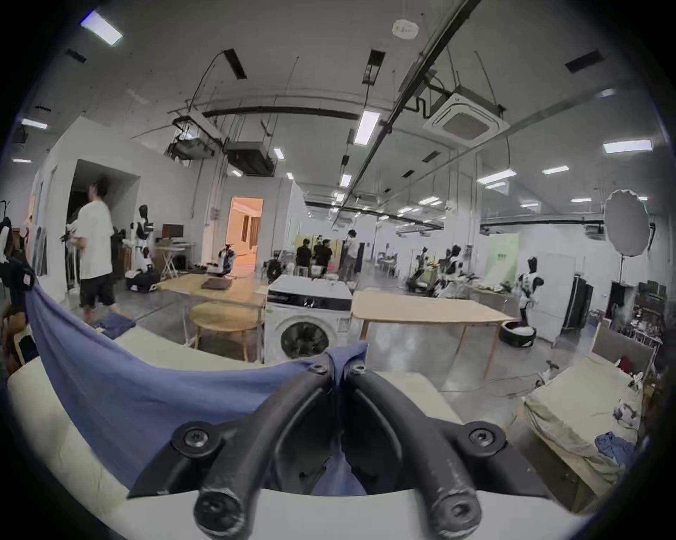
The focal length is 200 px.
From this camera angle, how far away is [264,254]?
595.4 cm

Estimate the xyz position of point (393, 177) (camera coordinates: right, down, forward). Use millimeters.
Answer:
(2590, -4385, 8547)

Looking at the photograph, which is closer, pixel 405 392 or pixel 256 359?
pixel 405 392

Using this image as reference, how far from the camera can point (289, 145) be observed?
22.763 ft

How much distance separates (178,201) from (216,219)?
1412 mm

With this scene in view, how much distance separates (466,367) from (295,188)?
6625 mm

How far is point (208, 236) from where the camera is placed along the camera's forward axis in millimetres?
5245

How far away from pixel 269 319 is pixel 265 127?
722.8 cm

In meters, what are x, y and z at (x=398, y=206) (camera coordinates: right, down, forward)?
(2.601, -2.712, 8.058)

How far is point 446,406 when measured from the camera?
66.6cm

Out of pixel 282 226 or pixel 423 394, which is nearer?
pixel 423 394

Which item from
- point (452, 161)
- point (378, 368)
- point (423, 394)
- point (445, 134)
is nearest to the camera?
point (423, 394)

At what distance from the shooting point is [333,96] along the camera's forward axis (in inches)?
119.62

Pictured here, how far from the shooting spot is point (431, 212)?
24.636 feet

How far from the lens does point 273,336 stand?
4.280ft

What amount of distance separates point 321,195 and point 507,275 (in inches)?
303.07

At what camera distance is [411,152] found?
647.2cm

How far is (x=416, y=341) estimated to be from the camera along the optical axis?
2.719m

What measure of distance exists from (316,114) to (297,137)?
4082 millimetres

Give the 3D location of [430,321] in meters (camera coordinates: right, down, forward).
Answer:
(0.683, 0.385, 1.355)

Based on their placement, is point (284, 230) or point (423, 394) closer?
point (423, 394)

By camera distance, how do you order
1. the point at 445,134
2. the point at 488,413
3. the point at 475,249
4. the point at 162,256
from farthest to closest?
the point at 475,249 → the point at 162,256 → the point at 445,134 → the point at 488,413

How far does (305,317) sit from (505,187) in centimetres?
840.5
